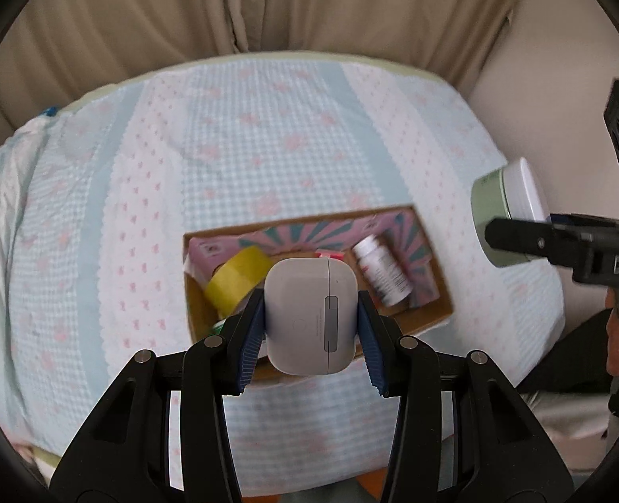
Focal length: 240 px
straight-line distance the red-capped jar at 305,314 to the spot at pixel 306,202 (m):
not found
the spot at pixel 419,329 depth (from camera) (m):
0.278
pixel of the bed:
271,130
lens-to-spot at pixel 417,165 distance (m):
0.500
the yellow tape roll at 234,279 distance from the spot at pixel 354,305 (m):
0.181
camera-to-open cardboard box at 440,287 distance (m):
0.295
